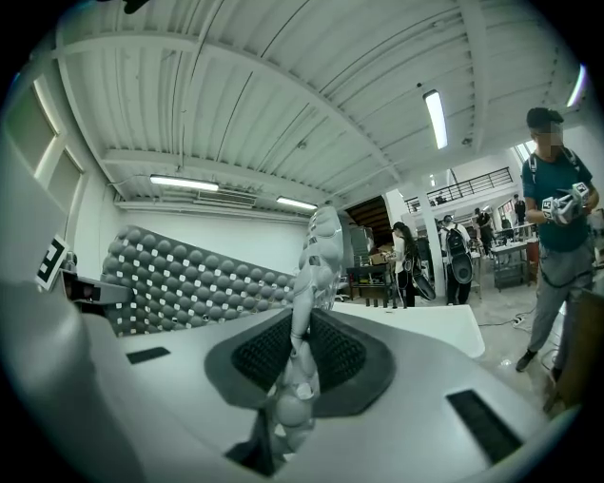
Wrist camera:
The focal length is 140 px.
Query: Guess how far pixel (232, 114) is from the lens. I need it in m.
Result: 1.24m
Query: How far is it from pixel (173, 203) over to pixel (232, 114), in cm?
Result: 218cm
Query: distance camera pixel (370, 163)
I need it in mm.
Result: 2454mm
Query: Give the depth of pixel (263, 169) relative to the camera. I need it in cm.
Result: 242cm
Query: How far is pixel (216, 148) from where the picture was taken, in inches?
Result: 67in
